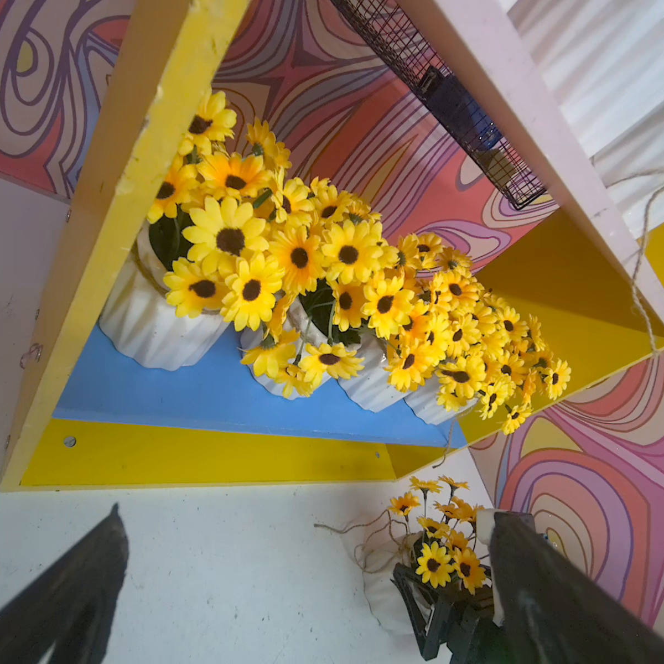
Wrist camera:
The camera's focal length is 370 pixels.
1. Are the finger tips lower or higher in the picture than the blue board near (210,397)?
Lower.
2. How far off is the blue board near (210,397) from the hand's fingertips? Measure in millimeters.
214mm.
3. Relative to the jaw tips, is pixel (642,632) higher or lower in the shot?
Lower.
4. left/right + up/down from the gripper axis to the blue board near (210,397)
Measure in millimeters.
Left by 76mm, down by 93mm.
